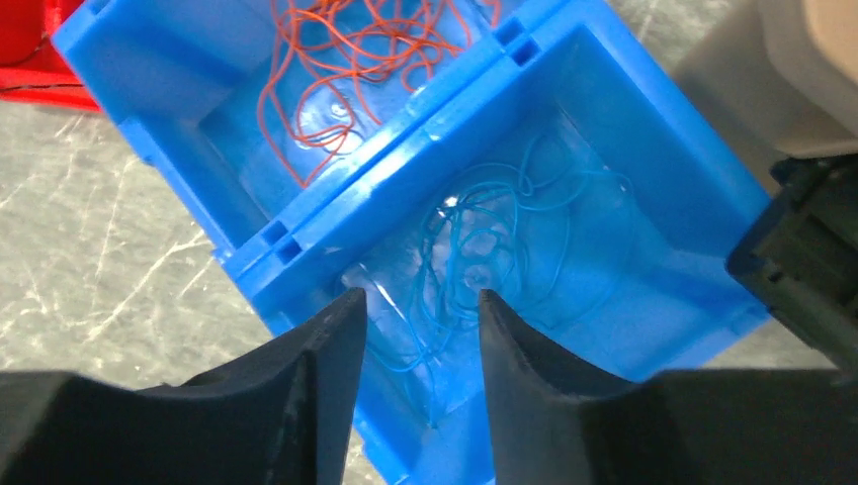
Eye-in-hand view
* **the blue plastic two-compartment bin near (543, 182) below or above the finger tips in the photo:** above
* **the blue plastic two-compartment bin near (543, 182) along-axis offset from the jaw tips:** 13.4 centimetres
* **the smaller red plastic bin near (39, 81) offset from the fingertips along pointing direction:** 18.3 centimetres
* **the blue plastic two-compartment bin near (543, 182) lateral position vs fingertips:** 7.6 centimetres to the right
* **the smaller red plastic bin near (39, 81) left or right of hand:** left
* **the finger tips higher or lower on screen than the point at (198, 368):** higher
